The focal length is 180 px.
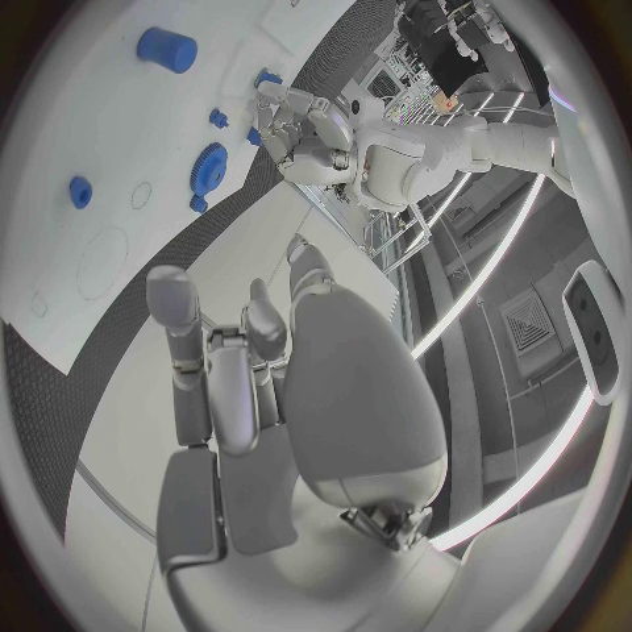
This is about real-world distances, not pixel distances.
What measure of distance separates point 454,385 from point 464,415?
381 mm

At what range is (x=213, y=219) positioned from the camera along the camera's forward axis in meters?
0.323

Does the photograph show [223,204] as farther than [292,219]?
No

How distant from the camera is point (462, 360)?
6.335ft

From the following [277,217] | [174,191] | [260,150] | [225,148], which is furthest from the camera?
[277,217]

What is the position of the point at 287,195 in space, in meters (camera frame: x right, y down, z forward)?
(-0.182, -0.775, 1.303)

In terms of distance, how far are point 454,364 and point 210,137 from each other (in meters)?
2.982

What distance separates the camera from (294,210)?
4.427 ft

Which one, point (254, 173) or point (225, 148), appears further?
point (254, 173)

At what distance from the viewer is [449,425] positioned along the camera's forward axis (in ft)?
5.939

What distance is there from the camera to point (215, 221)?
339 mm

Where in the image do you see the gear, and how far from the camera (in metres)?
(210, 166), 0.172 metres

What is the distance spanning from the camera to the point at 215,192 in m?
0.253

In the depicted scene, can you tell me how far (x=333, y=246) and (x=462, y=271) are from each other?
2521mm

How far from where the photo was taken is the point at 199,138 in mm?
136

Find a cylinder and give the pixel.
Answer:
(167, 49)

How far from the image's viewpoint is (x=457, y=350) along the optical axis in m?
2.051

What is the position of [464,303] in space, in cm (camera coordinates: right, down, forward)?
(154.0, -10.3, 139.9)

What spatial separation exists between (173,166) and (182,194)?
4.8 cm
